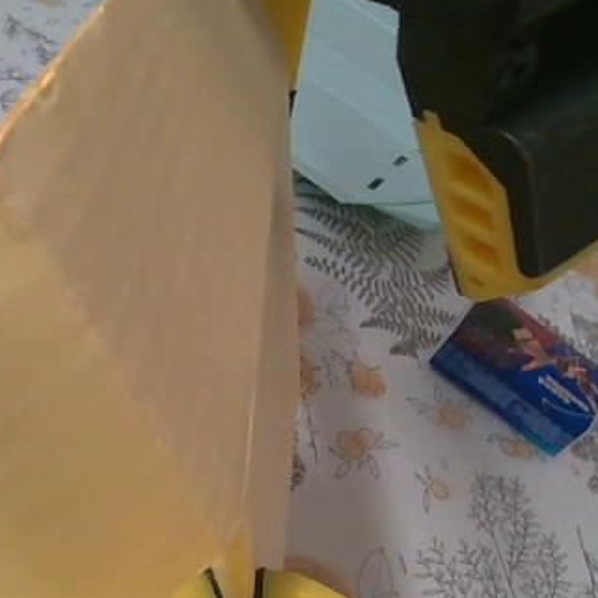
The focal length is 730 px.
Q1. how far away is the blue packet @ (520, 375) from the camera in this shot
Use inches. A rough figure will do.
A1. Roughly 13 in

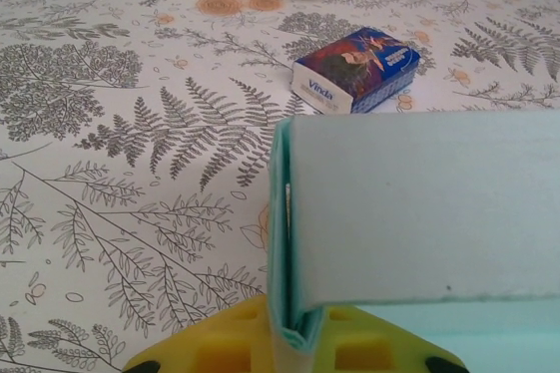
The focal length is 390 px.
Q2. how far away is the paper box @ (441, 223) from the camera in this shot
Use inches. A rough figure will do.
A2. Roughly 2 in

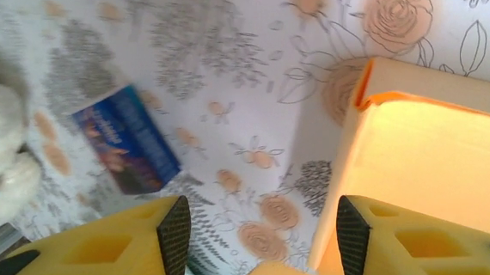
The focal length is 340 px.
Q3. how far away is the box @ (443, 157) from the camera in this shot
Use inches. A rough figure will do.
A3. Roughly 6 in

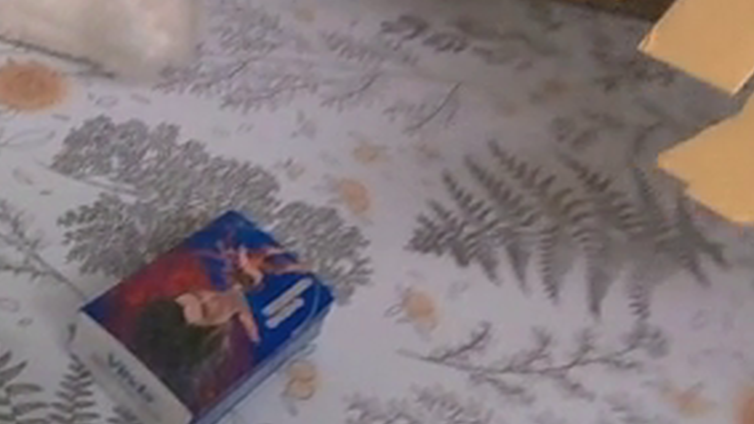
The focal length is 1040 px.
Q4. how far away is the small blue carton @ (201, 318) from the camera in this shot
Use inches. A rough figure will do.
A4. Roughly 13 in

